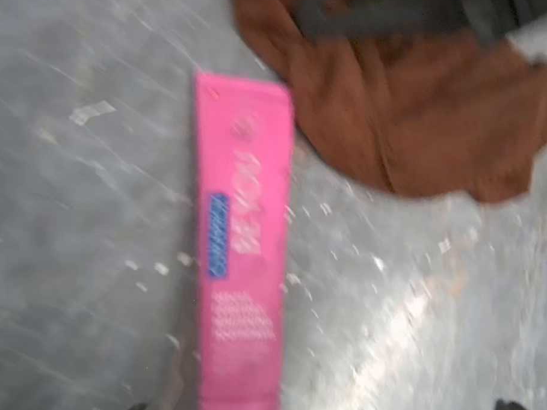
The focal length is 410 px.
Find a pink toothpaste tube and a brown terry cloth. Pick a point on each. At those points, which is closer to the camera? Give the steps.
Pink toothpaste tube: pixel (244, 109), depth ≈ 17.9 cm
Brown terry cloth: pixel (424, 114), depth ≈ 20.9 cm
Comparison: 17.9 < 20.9
Closer: pink toothpaste tube
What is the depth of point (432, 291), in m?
0.202
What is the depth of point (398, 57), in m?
0.209
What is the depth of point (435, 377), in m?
0.191
